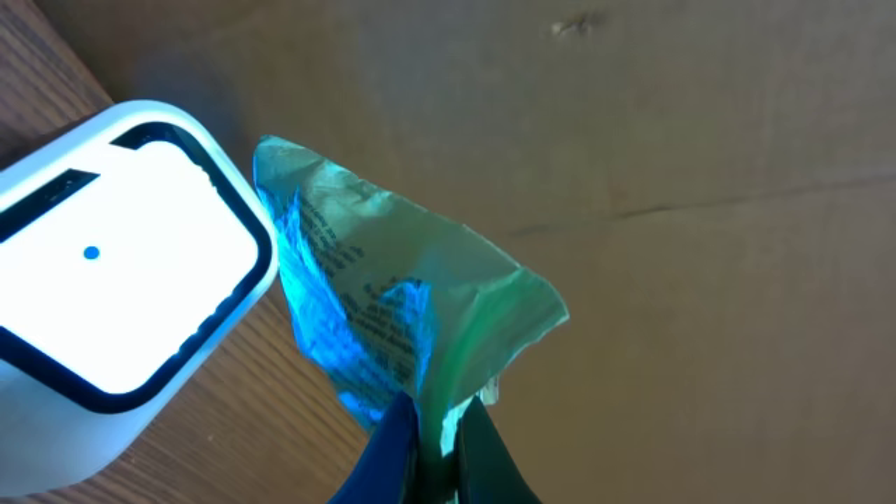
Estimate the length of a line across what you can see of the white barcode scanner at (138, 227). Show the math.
Actual size ≈ 11.6 cm
Edges: (138, 101), (138, 434)
Apparent size = 434 − 101 = 333 px
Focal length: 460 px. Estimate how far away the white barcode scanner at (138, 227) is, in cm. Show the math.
Distance from the camera = focal length × actual size ÷ apparent size = 460 × 11.6 ÷ 333 = 16.0 cm
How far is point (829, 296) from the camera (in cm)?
26.2
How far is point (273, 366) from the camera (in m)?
0.299
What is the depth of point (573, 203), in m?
0.254
